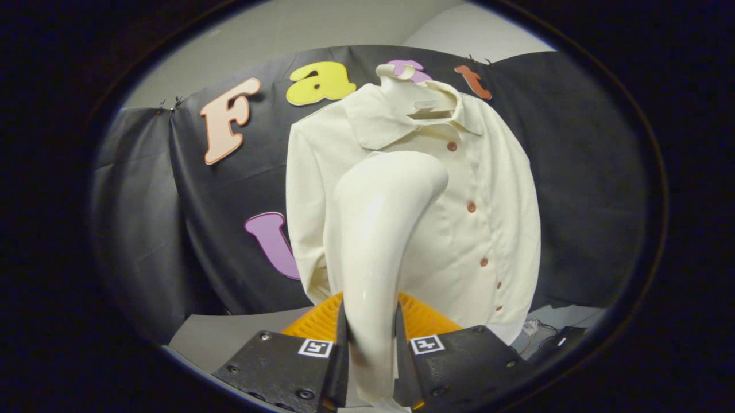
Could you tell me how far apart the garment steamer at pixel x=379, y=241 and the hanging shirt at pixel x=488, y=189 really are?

around 22.9 cm

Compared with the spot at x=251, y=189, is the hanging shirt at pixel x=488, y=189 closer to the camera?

yep

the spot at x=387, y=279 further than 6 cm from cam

yep

